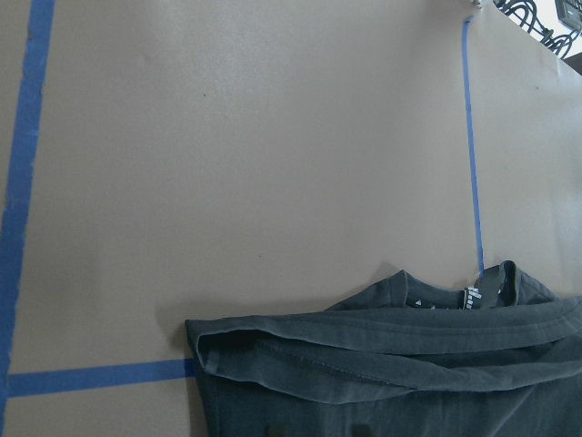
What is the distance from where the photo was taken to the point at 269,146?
0.288 metres

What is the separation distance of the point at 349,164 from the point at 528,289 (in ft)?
0.939

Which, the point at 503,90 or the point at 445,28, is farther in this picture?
the point at 503,90

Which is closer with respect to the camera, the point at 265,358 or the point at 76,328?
the point at 76,328

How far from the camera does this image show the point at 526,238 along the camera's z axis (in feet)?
1.634

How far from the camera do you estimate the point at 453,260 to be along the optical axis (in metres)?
0.401

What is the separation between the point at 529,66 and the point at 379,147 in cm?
36.3

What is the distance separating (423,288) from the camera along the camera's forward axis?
36.3cm

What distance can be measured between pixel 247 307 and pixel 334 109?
16.8 centimetres

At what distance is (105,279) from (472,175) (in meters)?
0.372

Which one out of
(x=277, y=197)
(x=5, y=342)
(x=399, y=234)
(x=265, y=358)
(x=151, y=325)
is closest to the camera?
(x=5, y=342)

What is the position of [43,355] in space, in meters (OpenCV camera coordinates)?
(-0.114, 0.061, 0.193)

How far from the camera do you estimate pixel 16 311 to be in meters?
0.189

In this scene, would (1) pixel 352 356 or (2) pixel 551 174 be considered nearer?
(1) pixel 352 356

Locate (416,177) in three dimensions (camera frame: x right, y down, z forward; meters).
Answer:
(0.113, -0.039, 0.383)

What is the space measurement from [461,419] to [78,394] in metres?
0.312

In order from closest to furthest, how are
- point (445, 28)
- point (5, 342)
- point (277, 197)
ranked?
point (5, 342), point (277, 197), point (445, 28)

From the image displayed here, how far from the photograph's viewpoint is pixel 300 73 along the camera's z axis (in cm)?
31.4

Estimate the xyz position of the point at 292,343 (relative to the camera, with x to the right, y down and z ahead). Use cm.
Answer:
(0.1, 7.7, 26.7)

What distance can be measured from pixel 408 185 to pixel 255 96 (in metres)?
0.165

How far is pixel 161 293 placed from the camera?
23.0cm

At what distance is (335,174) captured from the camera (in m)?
0.322

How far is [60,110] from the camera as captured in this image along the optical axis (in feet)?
0.695
